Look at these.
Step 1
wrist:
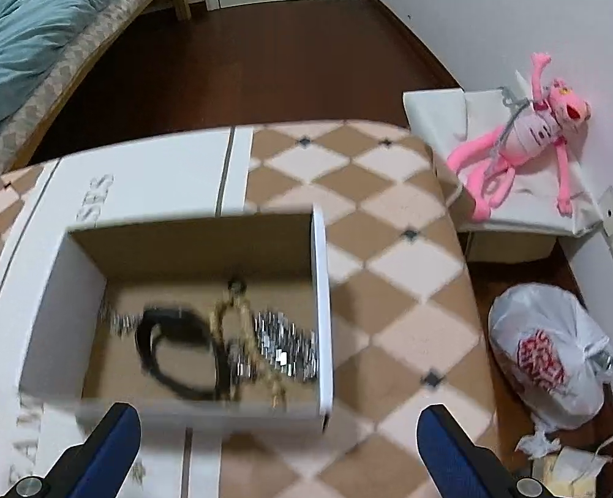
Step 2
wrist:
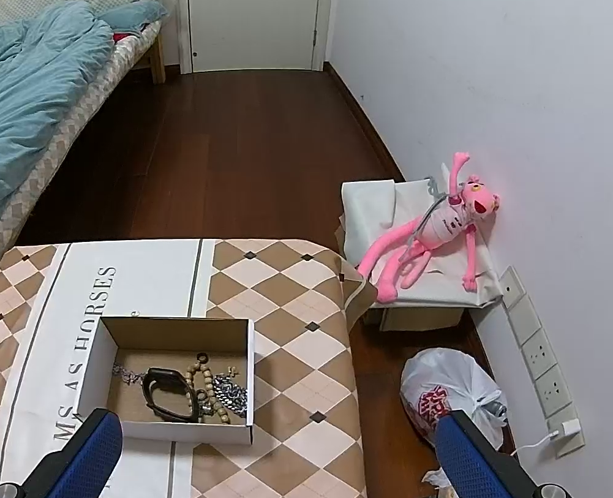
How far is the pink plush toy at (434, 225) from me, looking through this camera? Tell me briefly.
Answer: Roughly 917 mm.
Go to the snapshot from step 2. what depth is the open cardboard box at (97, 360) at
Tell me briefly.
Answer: Close to 356 mm.
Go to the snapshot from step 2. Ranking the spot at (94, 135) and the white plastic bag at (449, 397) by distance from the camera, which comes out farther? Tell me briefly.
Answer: The more distant is the spot at (94, 135).
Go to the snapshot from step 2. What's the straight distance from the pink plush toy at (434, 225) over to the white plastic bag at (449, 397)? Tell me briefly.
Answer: Around 421 mm.
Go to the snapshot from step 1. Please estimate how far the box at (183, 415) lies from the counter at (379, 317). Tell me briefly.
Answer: Approximately 150 mm.
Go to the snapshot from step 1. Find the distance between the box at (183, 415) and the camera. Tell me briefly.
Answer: Roughly 164 mm from the viewpoint.
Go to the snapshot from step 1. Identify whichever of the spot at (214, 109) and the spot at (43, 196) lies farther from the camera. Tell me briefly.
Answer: The spot at (214, 109) is deeper.
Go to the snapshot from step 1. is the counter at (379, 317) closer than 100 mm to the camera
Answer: no
